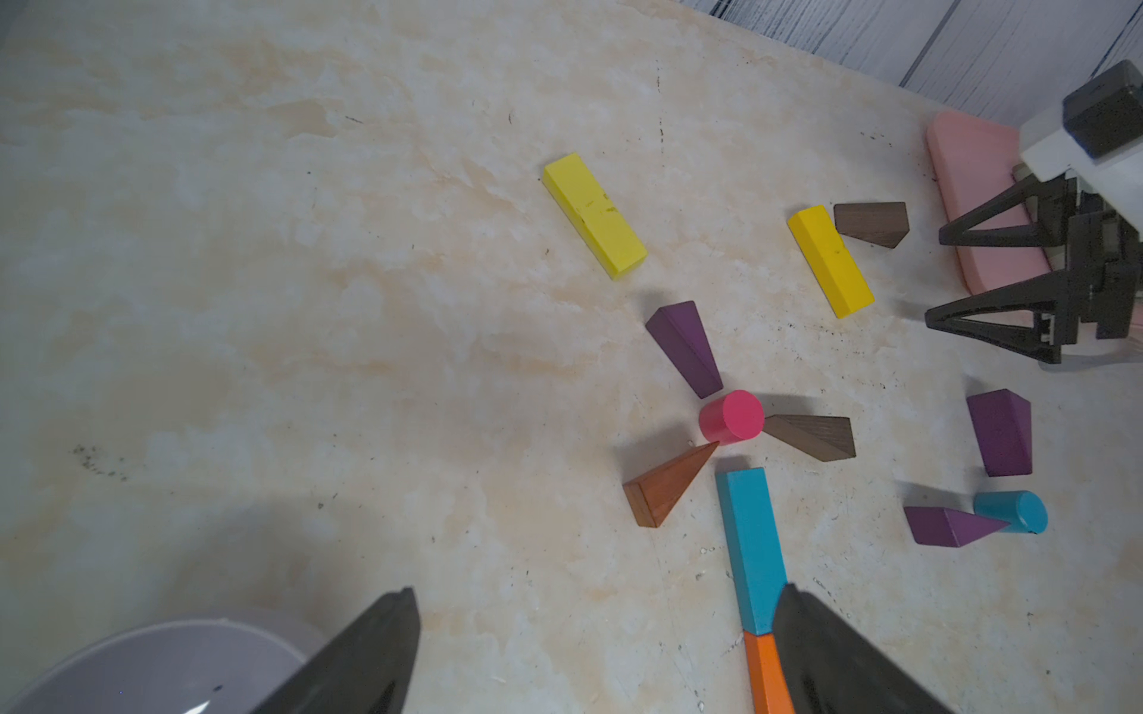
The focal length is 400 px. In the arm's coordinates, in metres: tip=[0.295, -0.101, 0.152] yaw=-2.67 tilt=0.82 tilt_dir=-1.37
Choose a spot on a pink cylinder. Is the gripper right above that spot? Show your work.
Pink cylinder: pixel (732, 420)
Where the gripper would land: (517, 553)
Gap right in the image ≈ 0.126 m
Gap up in the image ≈ 0.071 m
Image right, in the arm's axes = (cos(yaw), sin(yaw)) = (cos(-2.67), sin(-2.67)) = (-0.891, -0.454)
Image up, in the arm's axes = (-sin(yaw), cos(yaw)) = (0.454, -0.891)
Move = gap right * image right + gap up * image up = 0.126 * (-0.891, -0.454) + 0.071 * (0.454, -0.891) = (-0.080, -0.120) m
Goal = tip + move = (0.295, -0.101) + (-0.080, -0.120) = (0.215, -0.221) m
Distance to move = sqrt((-0.080)^2 + (-0.120)^2) = 0.144 m
Lined up (within 0.02 m)? 0.144 >= 0.02, so no
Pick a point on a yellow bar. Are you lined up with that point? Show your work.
Yellow bar: pixel (577, 191)
Where the gripper would land: (517, 553)
Gap right in the image ≈ 0.031 m
Gap up in the image ≈ 0.222 m
Image right, in the arm's axes = (cos(yaw), sin(yaw)) = (cos(-2.67), sin(-2.67)) = (-0.891, -0.454)
Image up, in the arm's axes = (-sin(yaw), cos(yaw)) = (0.454, -0.891)
Move = gap right * image right + gap up * image up = 0.031 * (-0.891, -0.454) + 0.222 * (0.454, -0.891) = (0.073, -0.212) m
Goal = tip + move = (0.295, -0.101) + (0.073, -0.212) = (0.368, -0.313) m
Distance to move = sqrt(0.073^2 + (-0.212)^2) = 0.224 m
Lined up (within 0.02 m)? 0.224 >= 0.02, so no
